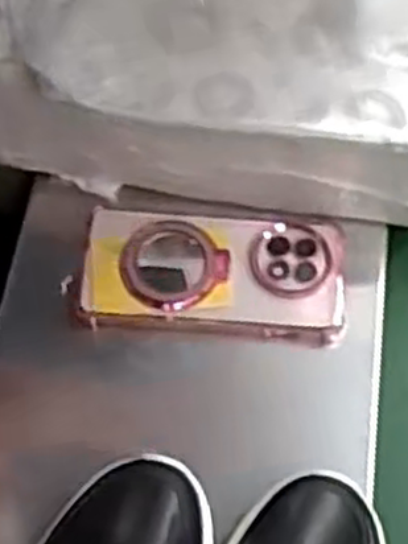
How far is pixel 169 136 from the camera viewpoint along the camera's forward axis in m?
0.586

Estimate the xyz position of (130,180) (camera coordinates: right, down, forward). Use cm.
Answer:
(-4.8, -6.0, 64.5)

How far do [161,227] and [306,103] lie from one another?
12.6cm

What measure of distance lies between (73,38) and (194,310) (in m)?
0.178

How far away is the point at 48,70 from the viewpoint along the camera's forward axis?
0.559 meters

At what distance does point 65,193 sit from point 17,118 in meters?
0.095

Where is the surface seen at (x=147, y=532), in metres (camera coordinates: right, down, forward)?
(-0.028, 0.129, 0.505)

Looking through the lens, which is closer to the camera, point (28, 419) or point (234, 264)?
point (234, 264)

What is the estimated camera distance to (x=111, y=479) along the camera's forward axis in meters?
0.537

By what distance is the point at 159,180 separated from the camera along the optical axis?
2.098 feet

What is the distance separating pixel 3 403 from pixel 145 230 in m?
0.347

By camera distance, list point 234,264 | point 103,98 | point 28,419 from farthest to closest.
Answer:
point 28,419 > point 234,264 > point 103,98

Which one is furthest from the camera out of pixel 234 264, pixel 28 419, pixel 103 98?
pixel 28 419

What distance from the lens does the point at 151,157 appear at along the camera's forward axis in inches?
24.28

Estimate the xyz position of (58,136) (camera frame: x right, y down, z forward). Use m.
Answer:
(-0.089, -0.084, 0.611)

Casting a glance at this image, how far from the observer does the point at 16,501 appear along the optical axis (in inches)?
36.40

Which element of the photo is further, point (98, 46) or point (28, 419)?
point (28, 419)

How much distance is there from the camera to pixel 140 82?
566 mm

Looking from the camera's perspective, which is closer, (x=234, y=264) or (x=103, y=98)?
(x=103, y=98)

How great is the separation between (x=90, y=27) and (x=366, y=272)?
0.264 meters

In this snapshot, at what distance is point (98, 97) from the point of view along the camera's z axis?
0.557m

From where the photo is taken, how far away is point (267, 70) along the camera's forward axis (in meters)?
0.587

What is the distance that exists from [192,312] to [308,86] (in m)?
0.153
